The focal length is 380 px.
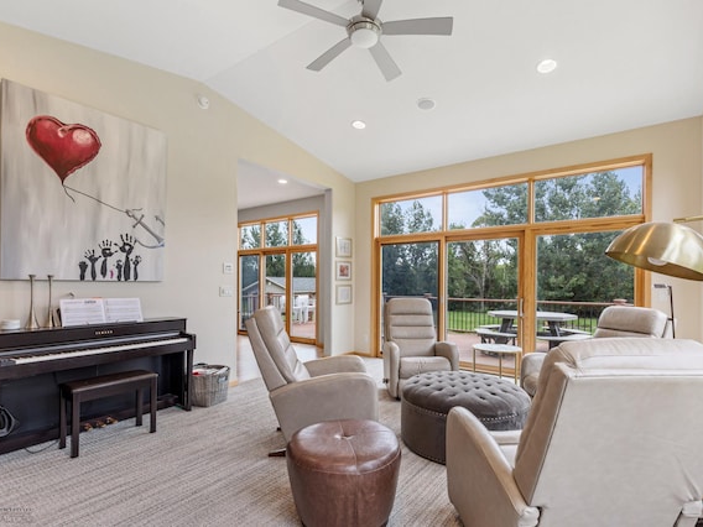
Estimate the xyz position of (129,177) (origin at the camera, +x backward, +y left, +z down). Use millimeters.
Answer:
(-3712, 2128, -824)

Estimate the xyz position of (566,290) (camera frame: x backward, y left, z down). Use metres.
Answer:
(-4.65, -2.62, 0.32)

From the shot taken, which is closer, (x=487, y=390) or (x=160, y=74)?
(x=487, y=390)

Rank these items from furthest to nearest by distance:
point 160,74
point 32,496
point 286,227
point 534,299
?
point 286,227 → point 534,299 → point 160,74 → point 32,496

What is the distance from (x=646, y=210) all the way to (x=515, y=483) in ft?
13.2

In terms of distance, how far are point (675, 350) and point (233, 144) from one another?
4507 millimetres

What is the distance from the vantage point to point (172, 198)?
4.08m

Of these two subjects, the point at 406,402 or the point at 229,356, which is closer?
the point at 406,402

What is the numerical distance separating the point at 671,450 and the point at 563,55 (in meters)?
3.18

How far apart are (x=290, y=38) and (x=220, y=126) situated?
146 centimetres

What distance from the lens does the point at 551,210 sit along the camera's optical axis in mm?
4757

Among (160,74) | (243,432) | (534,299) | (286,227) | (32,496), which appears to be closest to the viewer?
(32,496)

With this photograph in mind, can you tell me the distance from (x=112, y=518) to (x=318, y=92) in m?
3.97

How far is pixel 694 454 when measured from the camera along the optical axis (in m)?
1.31

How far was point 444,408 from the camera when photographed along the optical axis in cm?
263

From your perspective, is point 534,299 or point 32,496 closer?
point 32,496

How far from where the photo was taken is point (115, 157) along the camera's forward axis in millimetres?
3611

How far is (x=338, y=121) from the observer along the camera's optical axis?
4.75 meters

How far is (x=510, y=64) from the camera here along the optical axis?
11.3ft

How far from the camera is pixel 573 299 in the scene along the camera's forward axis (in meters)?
4.61

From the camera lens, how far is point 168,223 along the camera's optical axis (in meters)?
4.04

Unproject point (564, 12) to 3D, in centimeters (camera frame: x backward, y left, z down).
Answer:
(-285, -160, -187)

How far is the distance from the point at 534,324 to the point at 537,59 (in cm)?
305
